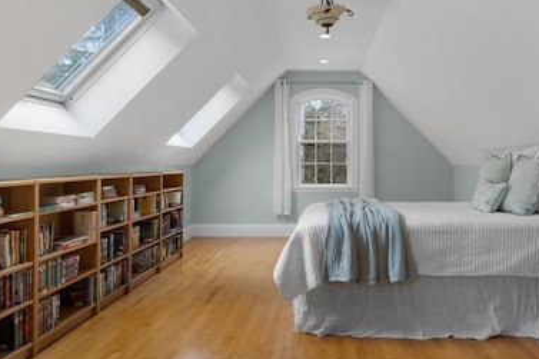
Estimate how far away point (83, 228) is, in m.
3.584
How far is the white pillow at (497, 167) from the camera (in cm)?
399.8
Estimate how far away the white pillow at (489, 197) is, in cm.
365.3
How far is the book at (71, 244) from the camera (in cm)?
330.1
